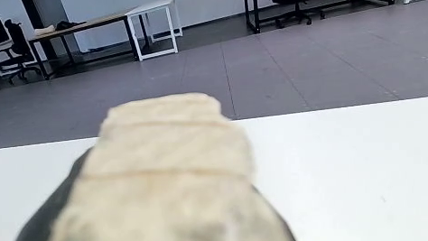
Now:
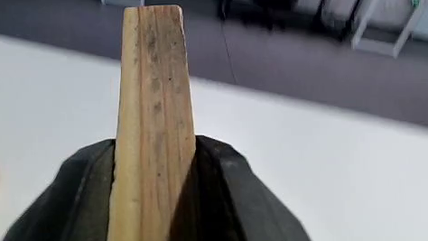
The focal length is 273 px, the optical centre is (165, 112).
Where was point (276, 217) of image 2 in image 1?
on the gripper
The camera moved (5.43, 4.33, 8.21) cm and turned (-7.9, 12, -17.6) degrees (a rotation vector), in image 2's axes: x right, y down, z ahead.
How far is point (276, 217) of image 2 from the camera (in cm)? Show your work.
Match in image 1: it moves with the camera, so can't triangulate
Depth ≈ 6.0 cm
